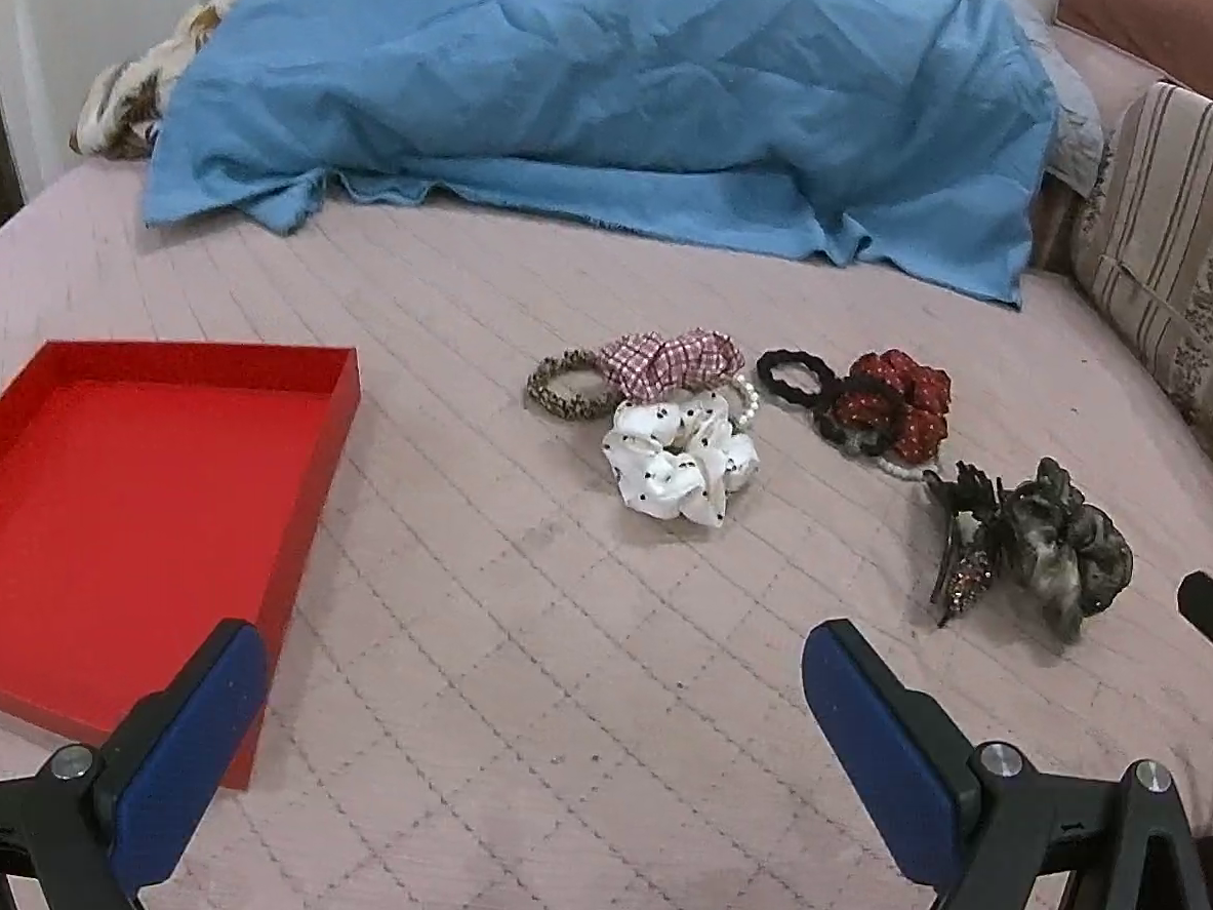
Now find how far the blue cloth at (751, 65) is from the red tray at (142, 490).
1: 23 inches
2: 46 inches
1
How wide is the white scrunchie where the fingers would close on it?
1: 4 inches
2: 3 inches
2
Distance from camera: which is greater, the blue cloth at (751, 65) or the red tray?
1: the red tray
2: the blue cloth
2
